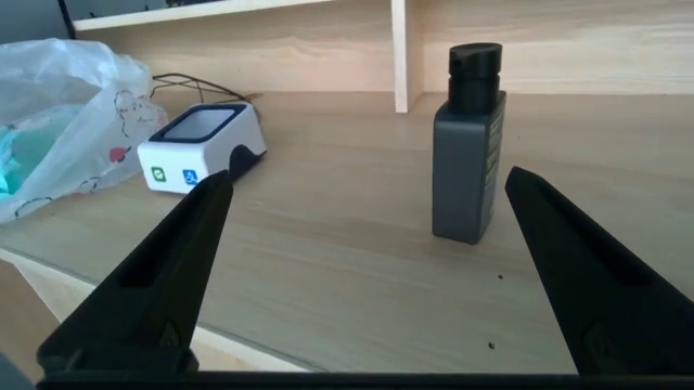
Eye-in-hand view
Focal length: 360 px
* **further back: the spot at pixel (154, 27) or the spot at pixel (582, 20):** the spot at pixel (154, 27)
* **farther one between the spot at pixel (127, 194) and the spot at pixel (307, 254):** the spot at pixel (127, 194)
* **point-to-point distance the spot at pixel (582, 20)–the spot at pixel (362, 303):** 17.6 inches
